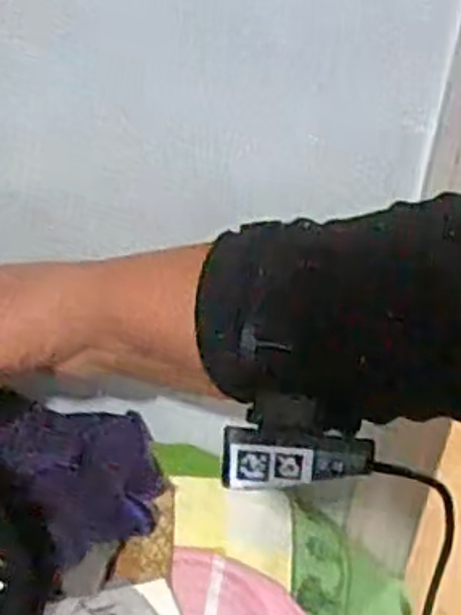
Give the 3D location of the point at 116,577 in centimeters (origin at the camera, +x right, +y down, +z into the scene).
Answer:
(-7.5, 17.8, 60.9)

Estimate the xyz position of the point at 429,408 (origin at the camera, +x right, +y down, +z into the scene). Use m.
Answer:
(0.089, 0.045, 0.419)

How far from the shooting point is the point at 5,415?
601 mm

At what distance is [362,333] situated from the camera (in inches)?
16.06

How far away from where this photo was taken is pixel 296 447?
0.43 meters

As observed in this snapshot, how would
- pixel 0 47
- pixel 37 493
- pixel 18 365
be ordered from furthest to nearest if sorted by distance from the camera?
pixel 37 493 > pixel 0 47 > pixel 18 365

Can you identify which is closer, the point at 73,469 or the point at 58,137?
the point at 58,137

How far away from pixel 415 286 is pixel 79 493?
0.963 feet

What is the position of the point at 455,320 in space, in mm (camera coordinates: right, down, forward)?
(95, 6, 396)

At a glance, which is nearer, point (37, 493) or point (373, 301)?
point (373, 301)

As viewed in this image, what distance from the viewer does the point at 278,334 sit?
41.3 centimetres

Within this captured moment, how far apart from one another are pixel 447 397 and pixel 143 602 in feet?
0.91

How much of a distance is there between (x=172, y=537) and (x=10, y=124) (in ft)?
0.97

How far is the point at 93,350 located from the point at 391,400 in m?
0.14

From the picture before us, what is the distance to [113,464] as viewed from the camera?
0.62 meters

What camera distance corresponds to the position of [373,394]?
0.42 metres

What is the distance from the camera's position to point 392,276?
1.294 ft

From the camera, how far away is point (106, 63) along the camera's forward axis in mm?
510

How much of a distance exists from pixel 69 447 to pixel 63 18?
27.3 cm

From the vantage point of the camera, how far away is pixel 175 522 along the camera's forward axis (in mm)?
644

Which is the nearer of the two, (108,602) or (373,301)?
(373,301)

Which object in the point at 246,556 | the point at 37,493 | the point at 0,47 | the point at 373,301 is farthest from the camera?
the point at 246,556

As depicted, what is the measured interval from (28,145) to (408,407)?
26.9 cm
